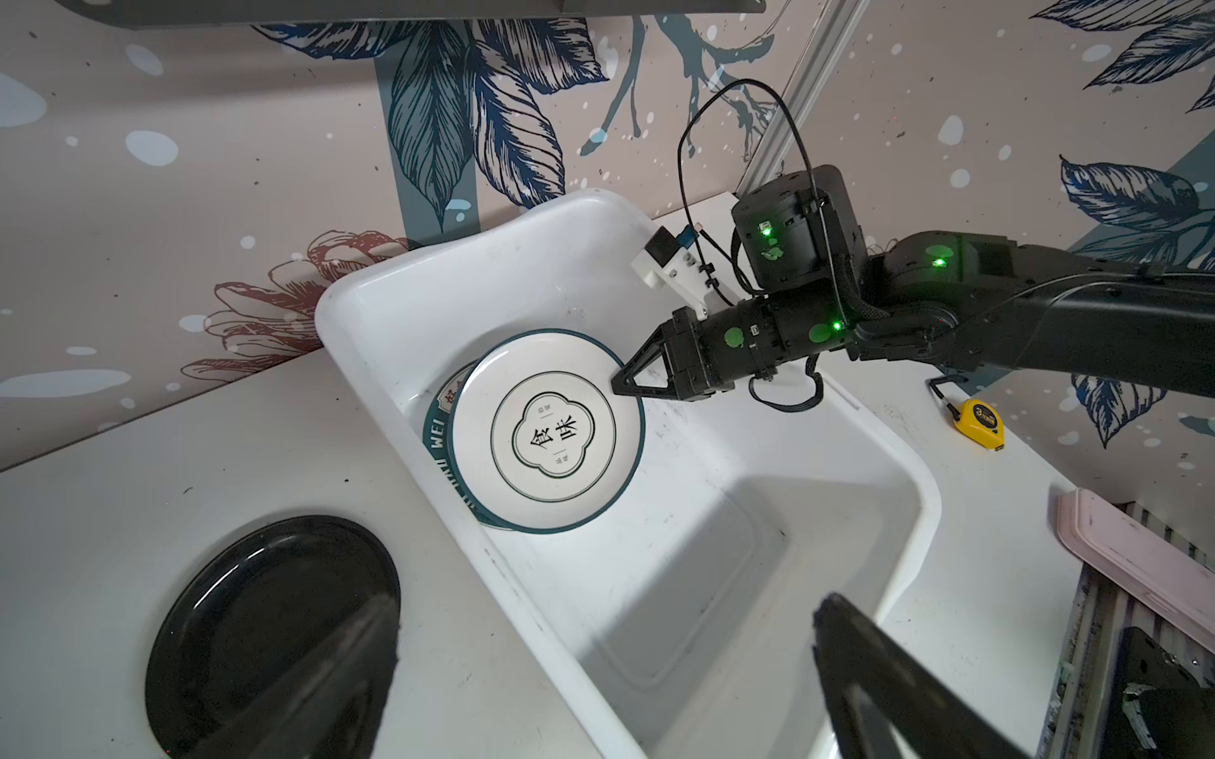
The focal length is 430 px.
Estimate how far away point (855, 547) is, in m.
0.359
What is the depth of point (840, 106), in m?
0.679
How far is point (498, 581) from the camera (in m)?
0.235
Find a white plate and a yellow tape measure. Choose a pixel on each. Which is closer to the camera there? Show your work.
White plate: at (546, 438), depth ≈ 42.3 cm
Yellow tape measure: at (976, 420), depth ≈ 58.2 cm
Compare the depths: 42.3 < 58.2
Answer: white plate
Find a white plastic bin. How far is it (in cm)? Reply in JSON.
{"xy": [660, 604], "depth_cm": 38.4}
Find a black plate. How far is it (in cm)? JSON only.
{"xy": [297, 575], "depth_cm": 33.1}
